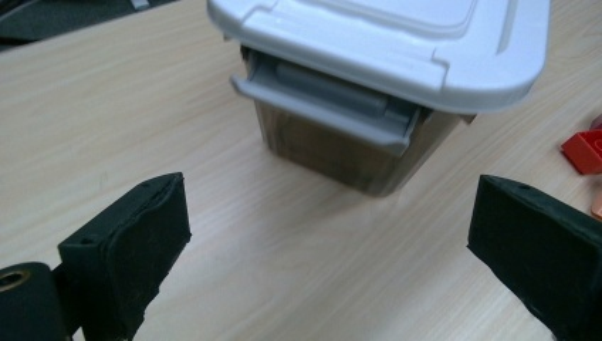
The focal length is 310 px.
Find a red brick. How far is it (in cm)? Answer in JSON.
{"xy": [585, 151], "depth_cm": 25.8}
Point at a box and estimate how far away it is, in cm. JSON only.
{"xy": [369, 107], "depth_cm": 15.7}
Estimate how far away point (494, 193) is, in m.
0.082
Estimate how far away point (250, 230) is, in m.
0.226
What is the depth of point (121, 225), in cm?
6.3
